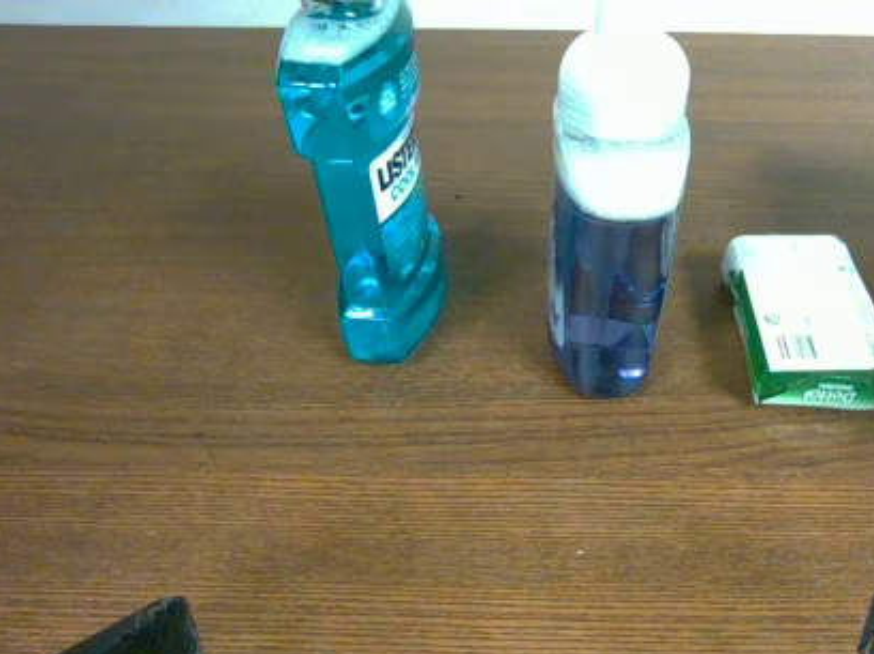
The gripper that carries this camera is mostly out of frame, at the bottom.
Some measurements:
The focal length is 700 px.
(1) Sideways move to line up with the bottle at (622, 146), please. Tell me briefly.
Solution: 0.025 m to the right.
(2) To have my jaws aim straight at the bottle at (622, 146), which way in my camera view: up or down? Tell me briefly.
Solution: Up in the wrist-cam view.
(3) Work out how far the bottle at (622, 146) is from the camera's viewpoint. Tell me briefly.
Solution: I'd say 0.216 m.
